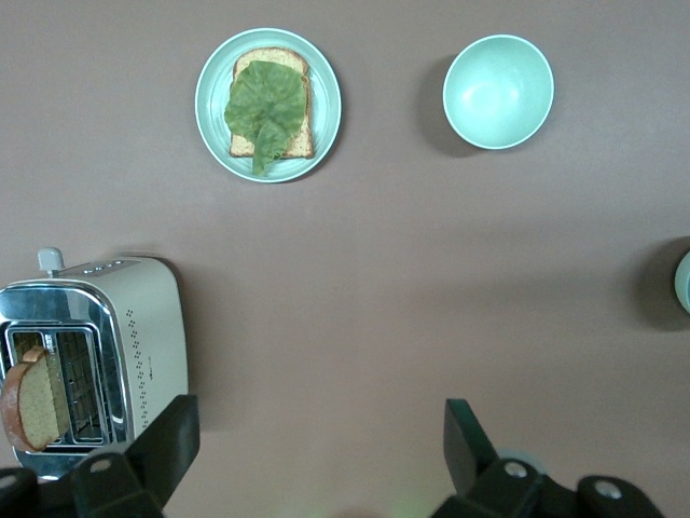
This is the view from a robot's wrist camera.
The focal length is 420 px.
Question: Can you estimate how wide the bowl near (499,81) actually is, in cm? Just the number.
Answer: 13.5

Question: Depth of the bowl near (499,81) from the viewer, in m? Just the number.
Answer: 0.547

